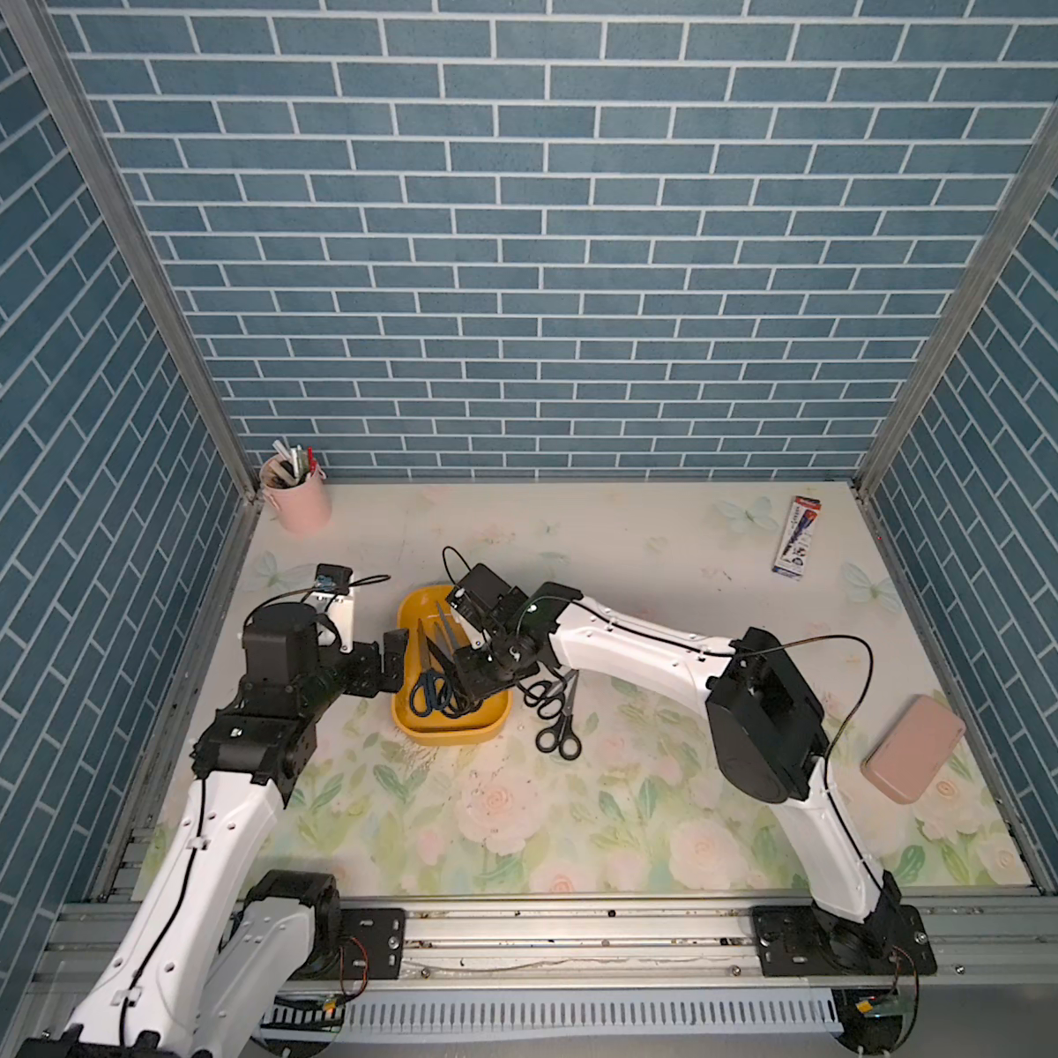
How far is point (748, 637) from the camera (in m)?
0.568
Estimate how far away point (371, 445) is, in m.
1.209
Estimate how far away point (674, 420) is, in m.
1.164
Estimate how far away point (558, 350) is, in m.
1.050
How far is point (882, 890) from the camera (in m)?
0.652
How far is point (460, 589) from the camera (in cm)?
73.4
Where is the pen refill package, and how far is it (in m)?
(793, 553), 1.118 m
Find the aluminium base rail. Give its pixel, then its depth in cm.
(465, 950), 76.0 cm
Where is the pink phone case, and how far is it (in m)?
(911, 753), 0.900 m
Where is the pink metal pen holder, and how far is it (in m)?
(304, 508), 1.098 m
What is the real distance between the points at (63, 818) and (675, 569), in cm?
91.4
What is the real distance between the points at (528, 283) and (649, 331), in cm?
20.6
